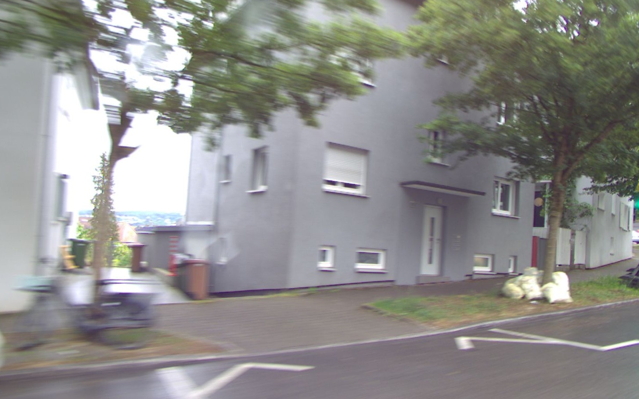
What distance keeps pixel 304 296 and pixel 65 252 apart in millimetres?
7947

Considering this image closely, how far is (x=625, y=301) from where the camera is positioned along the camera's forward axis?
1139cm

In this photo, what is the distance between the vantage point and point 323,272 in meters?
11.9

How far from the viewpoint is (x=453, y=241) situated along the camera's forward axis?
1469 cm

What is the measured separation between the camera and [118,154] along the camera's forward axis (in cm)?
650

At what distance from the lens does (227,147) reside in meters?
14.8

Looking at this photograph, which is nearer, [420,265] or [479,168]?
[420,265]

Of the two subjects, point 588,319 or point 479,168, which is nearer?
point 588,319

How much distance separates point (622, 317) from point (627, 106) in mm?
4434

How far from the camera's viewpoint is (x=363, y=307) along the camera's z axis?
31.0 feet

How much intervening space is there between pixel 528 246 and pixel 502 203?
6.10ft

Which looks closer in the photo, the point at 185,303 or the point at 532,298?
the point at 185,303

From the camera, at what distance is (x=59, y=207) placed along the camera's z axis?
1293 centimetres

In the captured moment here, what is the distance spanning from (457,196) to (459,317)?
680 cm

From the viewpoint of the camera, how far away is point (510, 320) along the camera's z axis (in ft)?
29.5

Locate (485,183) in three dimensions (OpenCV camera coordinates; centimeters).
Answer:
(543, -49, 1578)

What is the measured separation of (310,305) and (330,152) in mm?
4370

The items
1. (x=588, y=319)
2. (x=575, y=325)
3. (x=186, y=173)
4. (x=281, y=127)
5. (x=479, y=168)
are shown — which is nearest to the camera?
(x=575, y=325)

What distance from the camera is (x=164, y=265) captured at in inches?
572

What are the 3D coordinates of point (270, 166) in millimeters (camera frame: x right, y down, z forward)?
(-1331, -863, 12512)

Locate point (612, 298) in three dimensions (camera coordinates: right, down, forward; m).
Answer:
(6.92, 2.27, 11.50)

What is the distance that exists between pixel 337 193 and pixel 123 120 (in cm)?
646

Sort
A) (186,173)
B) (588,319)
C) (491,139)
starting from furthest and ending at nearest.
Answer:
(186,173) > (491,139) > (588,319)
